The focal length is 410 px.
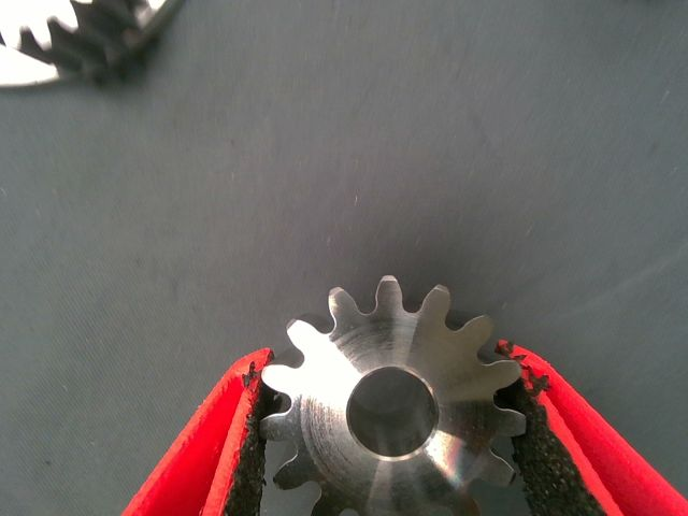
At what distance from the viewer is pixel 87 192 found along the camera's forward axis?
14.2cm

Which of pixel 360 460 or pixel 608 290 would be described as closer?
pixel 360 460

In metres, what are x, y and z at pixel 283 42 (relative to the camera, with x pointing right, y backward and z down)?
(-0.022, -0.133, -0.068)

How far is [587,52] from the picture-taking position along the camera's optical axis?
13.1 cm

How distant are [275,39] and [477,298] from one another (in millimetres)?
110

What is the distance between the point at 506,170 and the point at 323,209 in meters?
0.064

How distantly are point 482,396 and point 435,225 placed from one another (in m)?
0.078

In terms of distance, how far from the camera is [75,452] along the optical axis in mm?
153

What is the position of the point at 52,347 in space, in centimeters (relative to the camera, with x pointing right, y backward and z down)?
(-10.9, -14.9, 3.5)

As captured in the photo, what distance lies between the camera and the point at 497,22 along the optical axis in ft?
0.427

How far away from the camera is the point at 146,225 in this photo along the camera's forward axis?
0.142 metres

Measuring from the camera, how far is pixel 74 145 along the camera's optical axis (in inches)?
5.44

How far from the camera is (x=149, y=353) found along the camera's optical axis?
0.489 feet

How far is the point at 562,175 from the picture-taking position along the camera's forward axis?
0.459 feet

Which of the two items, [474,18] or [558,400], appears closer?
[558,400]

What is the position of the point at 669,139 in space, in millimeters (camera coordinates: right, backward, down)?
(105, -135, -37)

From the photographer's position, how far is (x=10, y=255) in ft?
0.474

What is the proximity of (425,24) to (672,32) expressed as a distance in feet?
0.255

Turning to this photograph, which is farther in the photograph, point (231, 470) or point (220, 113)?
point (220, 113)

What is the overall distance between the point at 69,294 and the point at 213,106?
3.32 inches

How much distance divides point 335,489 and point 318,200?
0.300 ft
